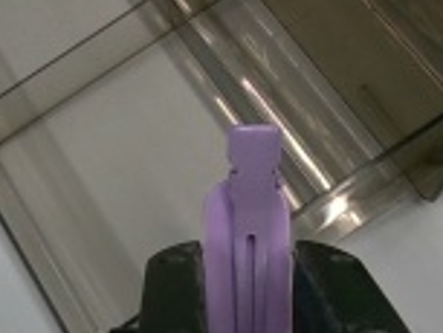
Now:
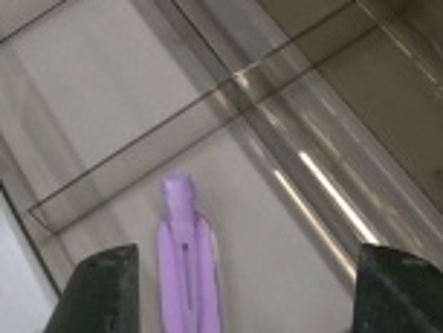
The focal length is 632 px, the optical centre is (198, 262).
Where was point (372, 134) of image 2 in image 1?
[302, 50]
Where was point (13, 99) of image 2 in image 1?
out of view
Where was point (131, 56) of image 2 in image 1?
out of view
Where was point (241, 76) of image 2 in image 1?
out of view
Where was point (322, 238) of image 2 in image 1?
hidden
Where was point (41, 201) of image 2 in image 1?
out of view
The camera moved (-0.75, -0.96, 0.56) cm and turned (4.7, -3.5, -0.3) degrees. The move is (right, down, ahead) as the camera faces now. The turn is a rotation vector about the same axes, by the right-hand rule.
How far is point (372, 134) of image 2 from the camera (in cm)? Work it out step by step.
Match in image 1: (302, 50)
Lens distortion: small
Corrected for the turn = (302, 50) rotated by (-4.7, 3.5, 0.3) degrees = (340, 105)
Shift in x = 340 - 372 = -32 px
Pixels from centre = 340 - 198 = 142 px
Depth = (focal length * move right - pixels from centre * move ahead) / shift = (632 * (-0.75) - 142 * 0.56) / (-32) = (-474 - 79.52) / (-32) = -553.52 / (-32) = 17.3 cm
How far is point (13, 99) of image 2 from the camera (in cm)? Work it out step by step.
Match in image 1: out of view, so can't triangulate
Estimated depth ~ 19.8 cm
